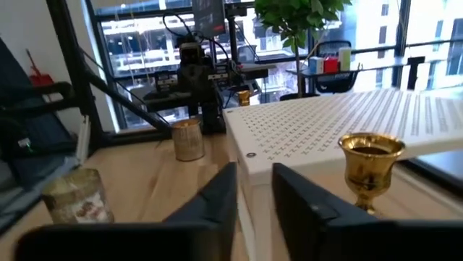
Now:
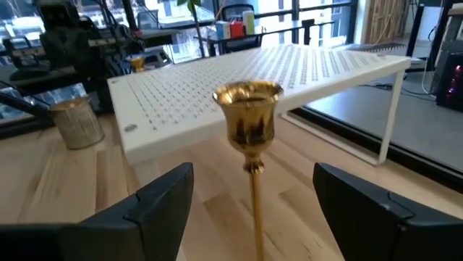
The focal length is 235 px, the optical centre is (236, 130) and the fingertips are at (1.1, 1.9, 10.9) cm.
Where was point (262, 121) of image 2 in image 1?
[380, 171]
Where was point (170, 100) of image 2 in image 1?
[279, 134]
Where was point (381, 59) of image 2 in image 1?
out of view
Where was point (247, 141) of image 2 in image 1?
[365, 185]
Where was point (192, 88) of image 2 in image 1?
[297, 125]
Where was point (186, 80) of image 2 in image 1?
[291, 117]
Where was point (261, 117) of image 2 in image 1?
[380, 167]
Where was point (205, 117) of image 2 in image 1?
[313, 155]
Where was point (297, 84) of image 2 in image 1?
[408, 135]
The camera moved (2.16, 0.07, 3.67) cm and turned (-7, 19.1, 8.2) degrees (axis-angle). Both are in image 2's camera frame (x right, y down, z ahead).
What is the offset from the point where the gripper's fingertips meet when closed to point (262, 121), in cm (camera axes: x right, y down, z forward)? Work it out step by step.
In image 1: (380, 171)
Lens distortion: small, but there's too little parallax to triangulate reliably
Depth by eye ≈ 10.6 cm
Right of the camera = (x − centre x) × depth ÷ focal length = (262 − 236) × 10.6 ÷ 235 = 1.2 cm
Down from the camera = (y − centre y) × depth ÷ focal length = (121 − 130) × 10.6 ÷ 235 = -0.4 cm
Offset = (right, down, depth) − fingertips = (1.2, -0.4, 10.6) − (1.1, 1.9, 10.9) = (0.1, -2.3, -0.3) cm
Between the fingers? no
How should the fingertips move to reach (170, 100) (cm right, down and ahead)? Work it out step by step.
In image 1: (279, 134)
Lens distortion: small
Without the rotation = (279, 134) rotated by (7, -19.1, -8.2) degrees = (198, 105)
Disparity in x = 198 − 170 = 28 px
Pixels from centre = 198 − 236 = -38 px
Depth = (focal length × move right − pixels from centre × move ahead) ÷ disparity = (235 × 2.16 − (-38) × 3.67) ÷ 28 = (507.6 − (-139.46)) ÷ 28 = 647.06 ÷ 28 = 23.1 cm
Right of the camera = (x − centre x) × depth ÷ focal length = (170 − 236) × 23.1 ÷ 235 = -6.5 cm
Down from the camera = (y − centre y) × depth ÷ focal length = (100 − 130) × 23.1 ÷ 235 = -2.9 cm
Offset = (right, down, depth) − fingertips = (-6.5, -2.9, 23.1) − (1.1, 1.9, 10.9) = (-7.6, -4.8, 12.2) cm
Between the fingers? no
